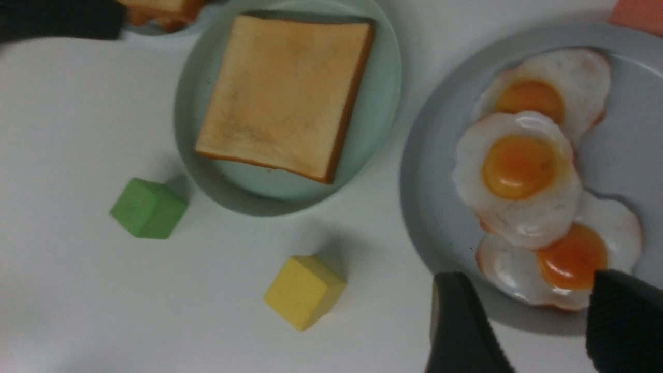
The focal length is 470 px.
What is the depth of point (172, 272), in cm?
37.9
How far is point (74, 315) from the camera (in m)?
0.410
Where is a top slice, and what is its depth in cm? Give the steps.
Pixel: (286, 88)
Edges: (263, 165), (304, 22)
Span in the image = sqrt((304 - 263)**2 + (165 - 22)**2) = 149 px
Real span ~ 11.0 cm
Depth = focal length * real span / span in the image = 470 * 11.0 / 149 = 34.7 cm
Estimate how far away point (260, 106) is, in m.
0.352
